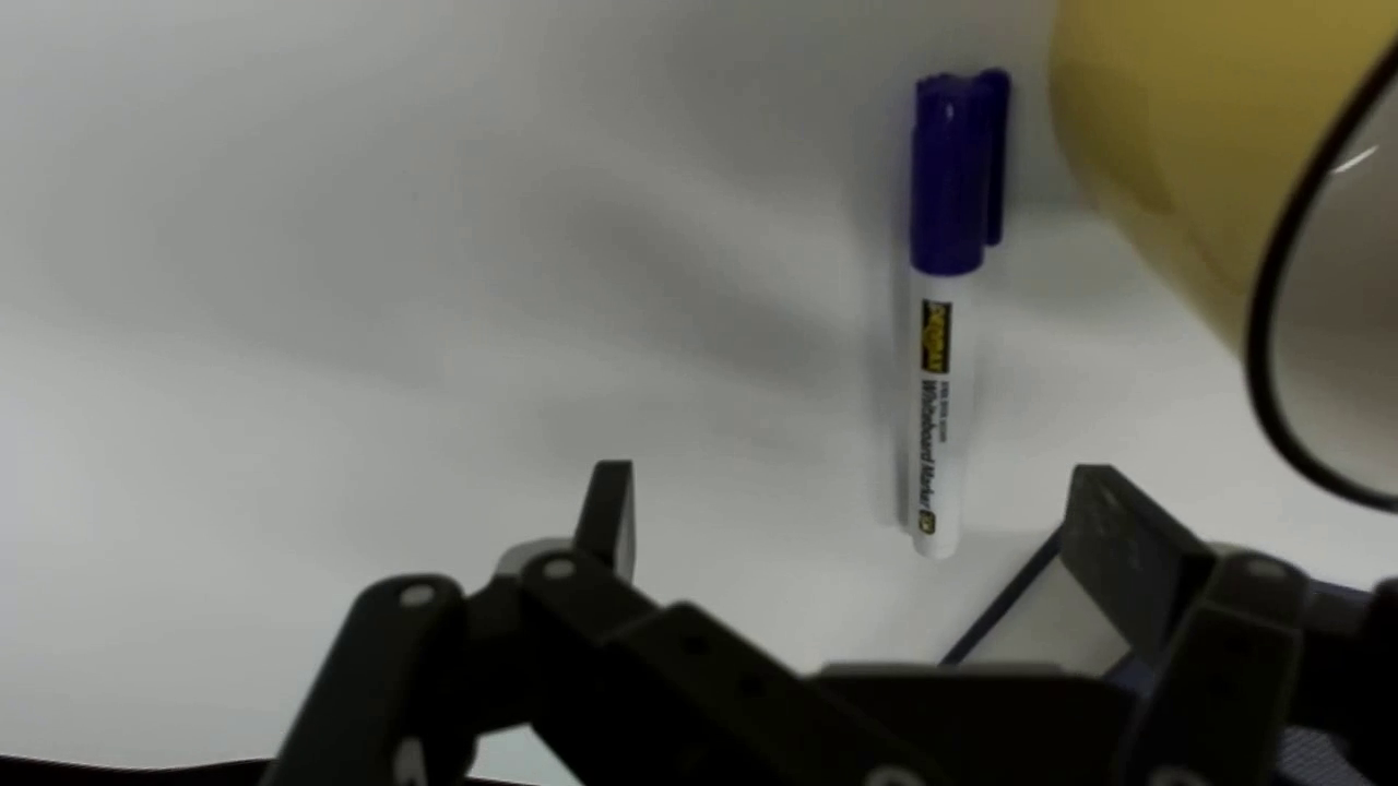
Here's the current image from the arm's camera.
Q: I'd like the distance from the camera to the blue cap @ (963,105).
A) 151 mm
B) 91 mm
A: A) 151 mm
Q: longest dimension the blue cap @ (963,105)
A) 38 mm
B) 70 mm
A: A) 38 mm
